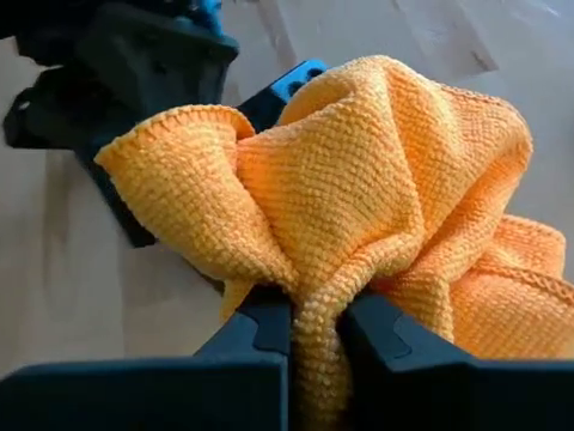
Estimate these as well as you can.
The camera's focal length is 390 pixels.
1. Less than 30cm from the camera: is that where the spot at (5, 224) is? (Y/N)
Y
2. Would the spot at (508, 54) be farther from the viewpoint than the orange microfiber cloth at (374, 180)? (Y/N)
Y
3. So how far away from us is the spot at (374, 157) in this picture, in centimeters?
8.5cm
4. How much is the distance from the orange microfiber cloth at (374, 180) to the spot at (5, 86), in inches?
12.4in
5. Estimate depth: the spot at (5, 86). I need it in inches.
11.1in
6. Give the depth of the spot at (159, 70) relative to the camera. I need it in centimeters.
15.5cm
